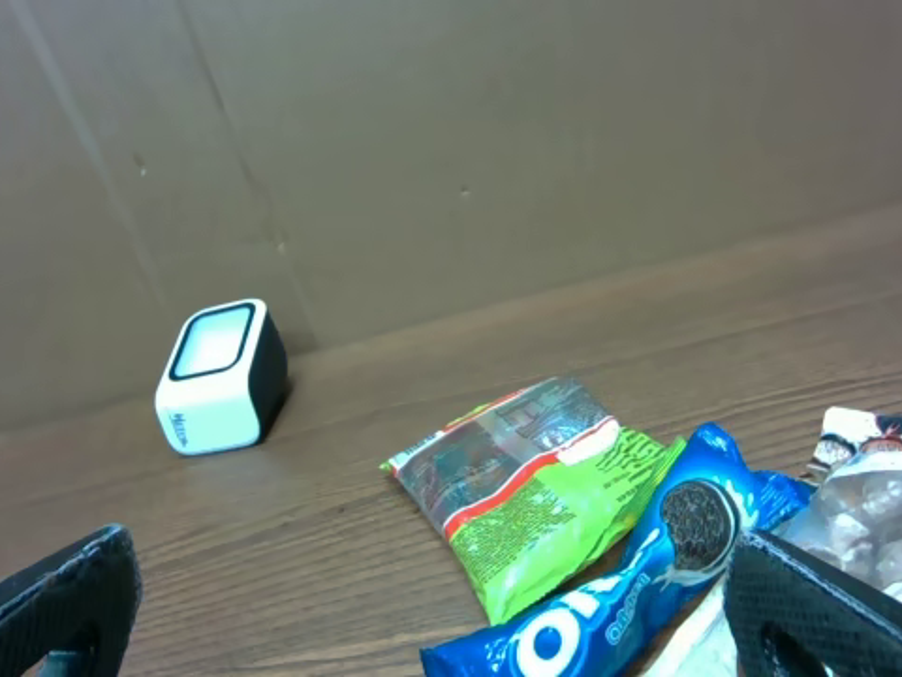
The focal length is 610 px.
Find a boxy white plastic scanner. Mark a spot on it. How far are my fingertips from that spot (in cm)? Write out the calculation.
Where the fingertips would meet: at (427, 559), depth: about 9.5 cm
Boxy white plastic scanner: at (222, 386), depth: about 49.6 cm
Forward = object depth - fingertip depth = 49.6 - 9.5 = 40.1 cm
Right of the fingertips: about -16.8 cm
Down from the fingertips: about 0.7 cm
Distance = sqrt(forward^2 + right^2 + down^2) = sqrt(40.1^2 + (-16.8)^2 + 0.7^2) = 43.5 cm
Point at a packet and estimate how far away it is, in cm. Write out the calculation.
Position in the image: (532, 478)
Edges: (448, 541), (617, 422)
Size in the image = sqrt((617 - 448)^2 + (541 - 422)^2) = 207 px
Physical size: about 12.0 cm
Distance = focal length * physical size / size in the image = 610 * 12.0 / 207 = 35.4 cm
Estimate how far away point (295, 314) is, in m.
0.645
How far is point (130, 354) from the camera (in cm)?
67.0
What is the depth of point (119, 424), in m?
0.636
